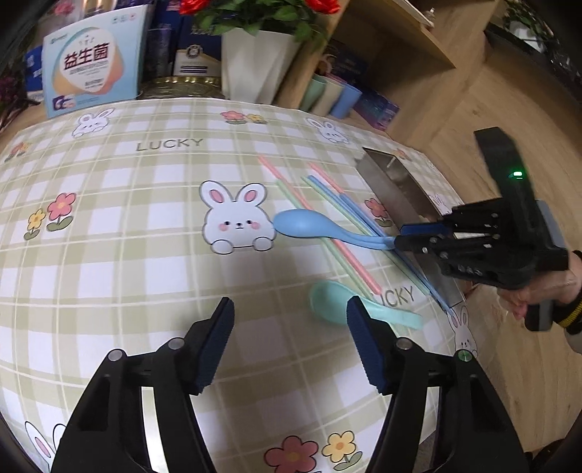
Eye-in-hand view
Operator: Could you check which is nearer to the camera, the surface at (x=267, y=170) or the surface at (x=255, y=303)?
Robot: The surface at (x=255, y=303)
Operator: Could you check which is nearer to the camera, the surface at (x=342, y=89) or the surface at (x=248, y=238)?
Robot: The surface at (x=248, y=238)
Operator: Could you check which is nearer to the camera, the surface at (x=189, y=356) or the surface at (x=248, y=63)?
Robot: The surface at (x=189, y=356)
